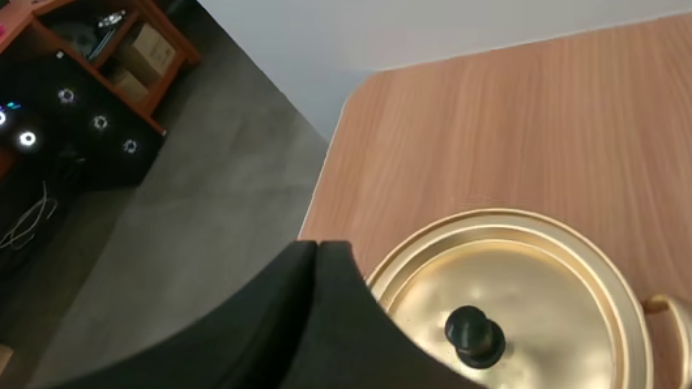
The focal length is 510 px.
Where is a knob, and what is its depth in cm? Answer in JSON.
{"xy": [475, 334], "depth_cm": 25.4}
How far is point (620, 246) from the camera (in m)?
0.347
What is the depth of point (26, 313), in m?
1.835
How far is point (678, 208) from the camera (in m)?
0.345
